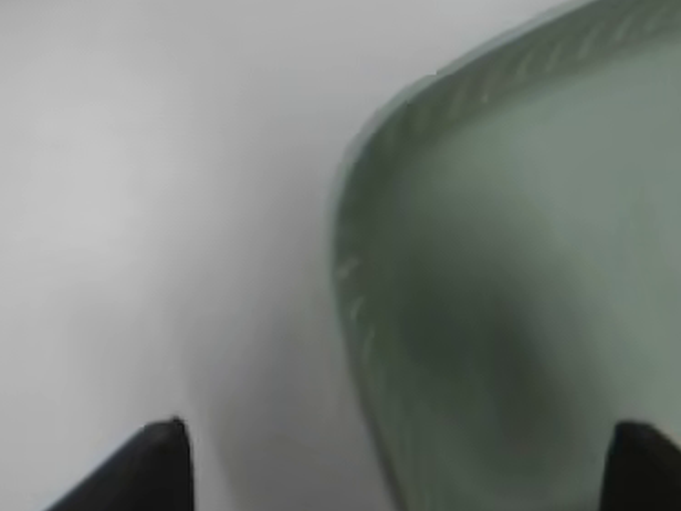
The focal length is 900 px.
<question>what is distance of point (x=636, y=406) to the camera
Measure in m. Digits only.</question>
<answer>0.263</answer>
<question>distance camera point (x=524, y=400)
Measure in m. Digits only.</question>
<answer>0.259</answer>
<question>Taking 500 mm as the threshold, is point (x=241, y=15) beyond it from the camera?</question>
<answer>No</answer>
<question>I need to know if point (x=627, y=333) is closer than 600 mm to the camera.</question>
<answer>Yes</answer>
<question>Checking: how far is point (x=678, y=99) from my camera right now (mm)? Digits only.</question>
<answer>259</answer>
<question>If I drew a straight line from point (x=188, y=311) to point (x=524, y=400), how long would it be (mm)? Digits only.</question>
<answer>99</answer>
